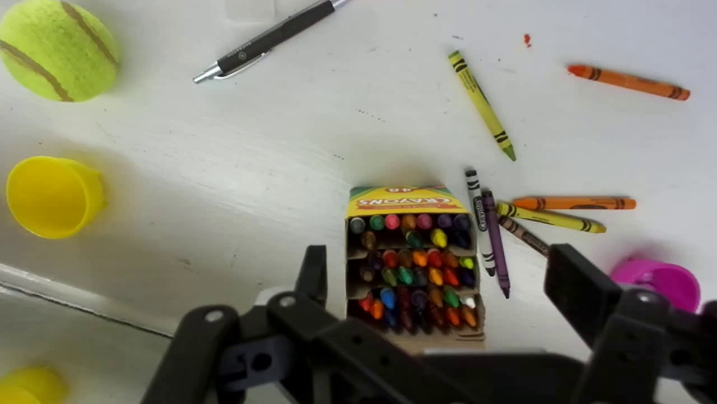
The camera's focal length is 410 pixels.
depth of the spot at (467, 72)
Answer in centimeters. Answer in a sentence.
Its depth is about 28.6 centimetres.
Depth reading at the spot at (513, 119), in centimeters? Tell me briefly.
Around 29.9 centimetres.
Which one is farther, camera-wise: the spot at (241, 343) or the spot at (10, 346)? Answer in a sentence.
I think the spot at (10, 346).
